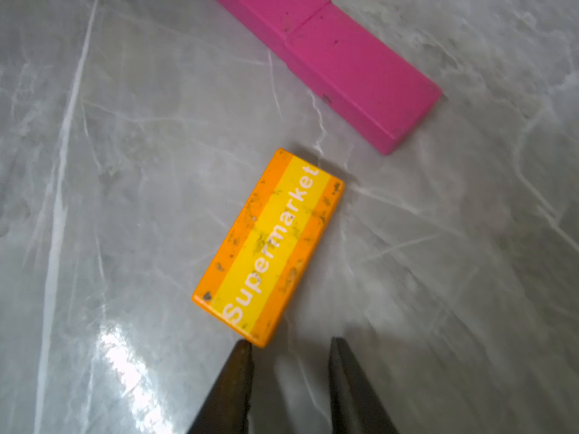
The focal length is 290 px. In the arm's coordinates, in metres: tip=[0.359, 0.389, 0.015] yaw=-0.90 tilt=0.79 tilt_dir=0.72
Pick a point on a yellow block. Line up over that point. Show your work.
Yellow block: pixel (249, 282)
Where the gripper would land: (292, 353)
Gap right in the image ≈ -0.013 m
Gap up in the image ≈ 0.022 m
Image right, in the arm's axes = (cos(yaw), sin(yaw)) = (cos(-0.90), sin(-0.90)) = (0.622, -0.783)
Image up, in the arm's axes = (-sin(yaw), cos(yaw)) = (0.783, 0.622)
Move = gap right × image right + gap up × image up = -0.013 × (0.622, -0.783) + 0.022 × (0.783, 0.622) = (0.009, 0.024) m
Target = tip + move = (0.359, 0.389) + (0.009, 0.024) = (0.368, 0.413) m
Length of the move = √(0.009² + 0.024²) = 0.026 m
Lined up before moving (within 0.02 m)? 0.026 ≥ 0.02, so no
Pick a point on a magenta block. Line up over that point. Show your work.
Magenta block: pixel (376, 90)
Where the gripper would land: (292, 353)
Gap right in the image ≈ 0.033 m
Gap up in the image ≈ 0.088 m
Image right, in the arm's axes = (cos(yaw), sin(yaw)) = (cos(-0.90), sin(-0.90)) = (0.622, -0.783)
Image up, in the arm's axes = (-sin(yaw), cos(yaw)) = (0.783, 0.622)
Move = gap right × image right + gap up × image up = 0.033 × (0.622, -0.783) + 0.088 × (0.783, 0.622) = (0.089, 0.029) m
Target = tip + move = (0.359, 0.389) + (0.089, 0.029) = (0.448, 0.418) m
Length of the move = √(0.089² + 0.029²) = 0.094 m
Lined up before moving (within 0.02 m)? 0.094 ≥ 0.02, so no
